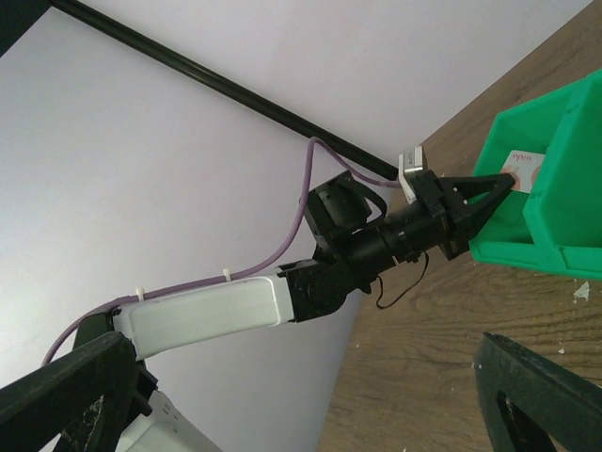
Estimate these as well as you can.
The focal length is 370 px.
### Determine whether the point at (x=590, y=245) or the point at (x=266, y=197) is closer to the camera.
The point at (x=590, y=245), I think.

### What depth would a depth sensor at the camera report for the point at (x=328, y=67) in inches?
Its depth is about 31.1 inches.

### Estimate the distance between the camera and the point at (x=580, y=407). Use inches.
2.4 inches, roughly.

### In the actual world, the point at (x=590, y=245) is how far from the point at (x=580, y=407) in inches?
Looks like 13.7 inches.

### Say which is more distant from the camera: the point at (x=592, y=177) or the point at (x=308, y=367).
Farther: the point at (x=308, y=367)

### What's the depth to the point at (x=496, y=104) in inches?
Looks like 25.0 inches.

